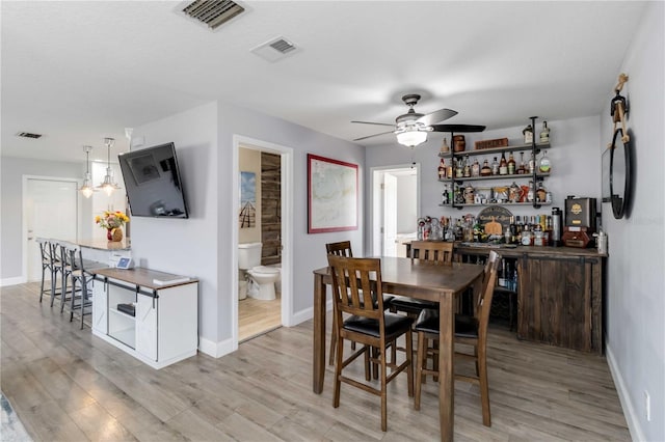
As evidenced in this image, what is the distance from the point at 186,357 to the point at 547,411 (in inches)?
115

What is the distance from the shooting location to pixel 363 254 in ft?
18.0

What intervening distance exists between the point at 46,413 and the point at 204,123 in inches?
99.8

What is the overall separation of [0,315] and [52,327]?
1.07 meters

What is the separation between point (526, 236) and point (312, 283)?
102 inches

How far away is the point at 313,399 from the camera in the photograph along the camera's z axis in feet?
8.10

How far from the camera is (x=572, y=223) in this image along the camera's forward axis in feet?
12.2

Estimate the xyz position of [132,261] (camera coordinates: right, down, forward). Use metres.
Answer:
(-2.35, 0.48, 4.08)

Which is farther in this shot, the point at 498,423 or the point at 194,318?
the point at 194,318

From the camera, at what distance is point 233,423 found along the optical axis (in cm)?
220

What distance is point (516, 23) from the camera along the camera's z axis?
1.92 m

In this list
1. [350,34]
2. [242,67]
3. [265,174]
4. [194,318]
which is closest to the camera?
[350,34]

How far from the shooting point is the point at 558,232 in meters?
3.88

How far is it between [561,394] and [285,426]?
200cm

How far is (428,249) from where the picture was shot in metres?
3.31

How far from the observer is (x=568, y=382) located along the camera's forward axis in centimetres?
271

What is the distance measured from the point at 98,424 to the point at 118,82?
2.47 meters

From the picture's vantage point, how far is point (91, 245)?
4.81 m

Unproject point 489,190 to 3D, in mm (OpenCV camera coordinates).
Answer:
(2013, -392, 4438)

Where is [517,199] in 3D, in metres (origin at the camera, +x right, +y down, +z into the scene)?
(2.21, -0.25, 4.13)

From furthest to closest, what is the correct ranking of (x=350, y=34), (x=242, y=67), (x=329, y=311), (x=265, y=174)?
(x=265, y=174), (x=329, y=311), (x=242, y=67), (x=350, y=34)

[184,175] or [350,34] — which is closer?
[350,34]

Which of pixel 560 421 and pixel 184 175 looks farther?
pixel 184 175
